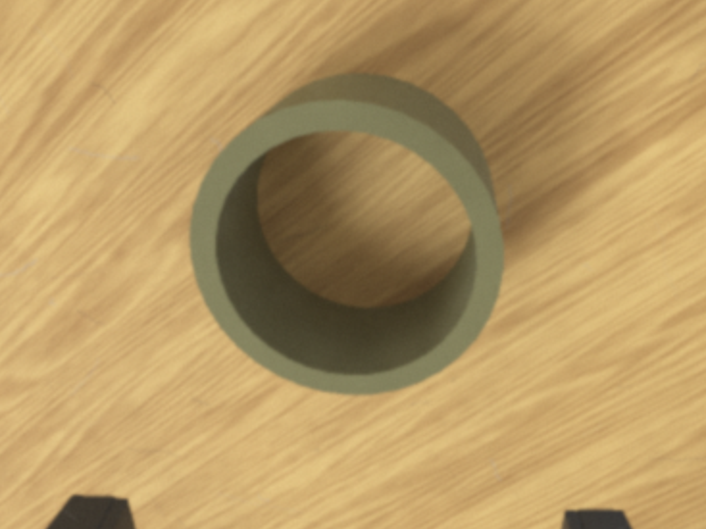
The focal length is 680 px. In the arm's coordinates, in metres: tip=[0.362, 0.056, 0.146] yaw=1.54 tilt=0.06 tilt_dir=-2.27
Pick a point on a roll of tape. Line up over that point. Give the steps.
Roll of tape: at (314, 322)
Where the gripper would land: (399, 242)
Error right in the picture ≈ -0.028 m
Error up in the picture ≈ -0.023 m
Picture right, in the arm's axes = (cos(yaw), sin(yaw)) = (cos(1.54), sin(1.54)) = (0.031, 1.000)
Picture up, in the arm's axes = (-sin(yaw), cos(yaw)) = (-1.000, 0.031)
Move = error right · picture right + error up · picture up = -0.028 · (0.031, 1.000) + (-0.023) · (-1.000, 0.031) = (0.022, -0.029) m
Target = tip + move = (0.362, 0.056) + (0.022, -0.029) = (0.384, 0.027) m
Length of the move = √(0.022² + (-0.029)²) = 0.036 m
Lined up already (within 0.02 m)? 0.036 ≥ 0.02, so no
